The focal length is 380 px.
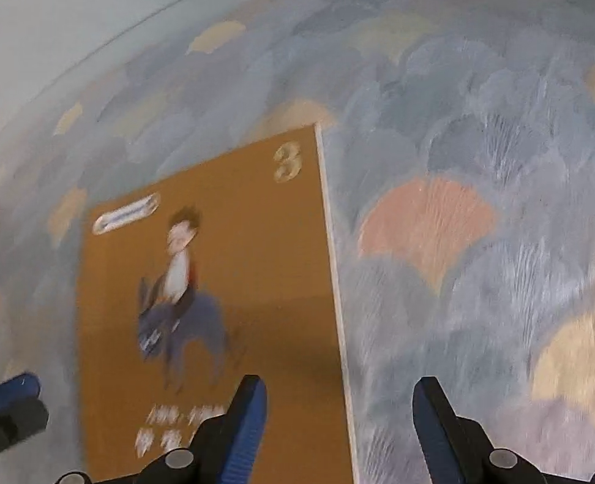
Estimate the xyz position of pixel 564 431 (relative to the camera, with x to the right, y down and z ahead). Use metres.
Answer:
(0.100, 0.069, 0.104)

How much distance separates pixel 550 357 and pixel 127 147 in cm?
29.2

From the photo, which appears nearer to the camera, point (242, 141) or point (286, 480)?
point (286, 480)

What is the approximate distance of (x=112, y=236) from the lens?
230mm

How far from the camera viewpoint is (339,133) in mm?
189

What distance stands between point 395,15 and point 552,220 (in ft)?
0.548

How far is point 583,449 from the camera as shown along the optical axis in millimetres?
97

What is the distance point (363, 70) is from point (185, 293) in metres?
0.158

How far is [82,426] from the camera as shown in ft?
0.631

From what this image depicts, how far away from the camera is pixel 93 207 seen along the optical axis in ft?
0.826

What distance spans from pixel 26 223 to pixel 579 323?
42.2cm

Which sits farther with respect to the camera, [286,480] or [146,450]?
[146,450]

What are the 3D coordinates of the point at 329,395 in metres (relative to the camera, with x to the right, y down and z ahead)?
(0.012, 0.062, 0.145)

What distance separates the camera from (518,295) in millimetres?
130

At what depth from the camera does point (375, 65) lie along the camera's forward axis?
19.9cm

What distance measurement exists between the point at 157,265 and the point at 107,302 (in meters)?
0.046

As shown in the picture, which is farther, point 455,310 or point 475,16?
point 475,16

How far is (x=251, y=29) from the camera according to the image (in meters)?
0.262

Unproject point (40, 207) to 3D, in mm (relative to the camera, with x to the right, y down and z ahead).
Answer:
(-241, -39, 295)

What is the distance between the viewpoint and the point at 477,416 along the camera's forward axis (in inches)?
4.72

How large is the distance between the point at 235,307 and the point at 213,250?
3.4 centimetres

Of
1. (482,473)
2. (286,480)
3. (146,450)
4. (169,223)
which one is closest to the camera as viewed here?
(482,473)

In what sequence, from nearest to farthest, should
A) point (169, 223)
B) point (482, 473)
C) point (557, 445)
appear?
1. point (482, 473)
2. point (557, 445)
3. point (169, 223)
